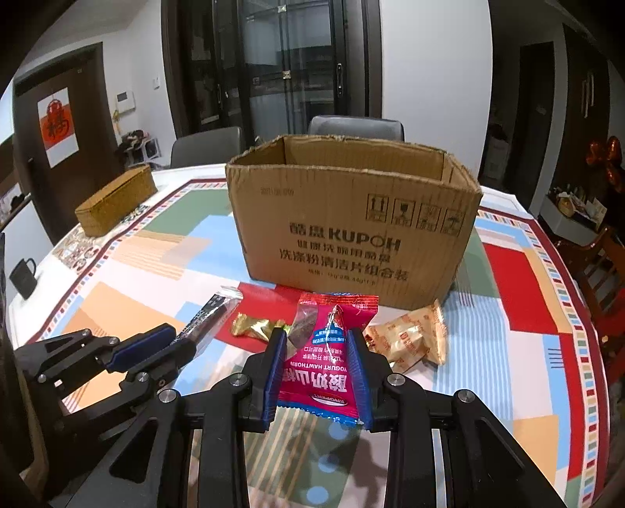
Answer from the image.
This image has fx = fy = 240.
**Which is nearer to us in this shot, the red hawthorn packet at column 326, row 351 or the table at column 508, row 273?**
the red hawthorn packet

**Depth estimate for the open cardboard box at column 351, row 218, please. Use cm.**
19.9 cm

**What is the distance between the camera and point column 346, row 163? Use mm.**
304 mm

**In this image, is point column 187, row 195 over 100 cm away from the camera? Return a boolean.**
false

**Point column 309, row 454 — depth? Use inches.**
6.1 in

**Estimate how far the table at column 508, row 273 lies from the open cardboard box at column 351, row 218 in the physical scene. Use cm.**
28.8 cm

